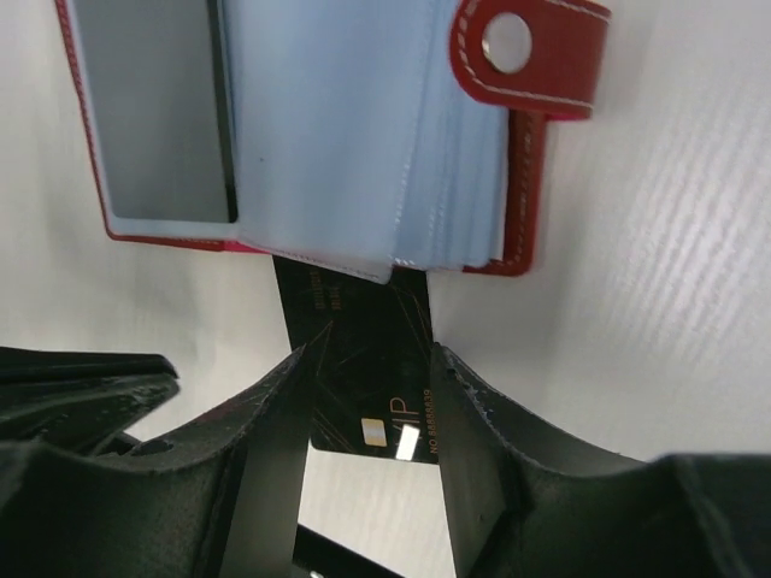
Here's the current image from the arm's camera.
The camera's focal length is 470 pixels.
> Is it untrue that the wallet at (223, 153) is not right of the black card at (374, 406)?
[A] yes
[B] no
B
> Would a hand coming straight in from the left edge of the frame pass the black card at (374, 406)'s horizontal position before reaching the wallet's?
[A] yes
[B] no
B
